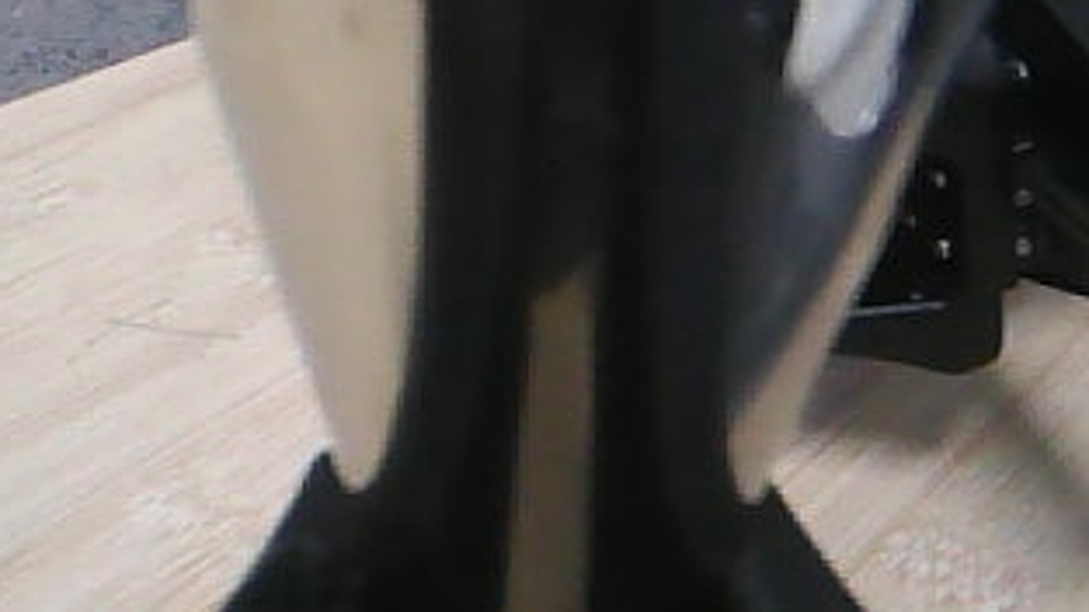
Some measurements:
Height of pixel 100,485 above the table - 0.000 m
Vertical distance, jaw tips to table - 0.079 m
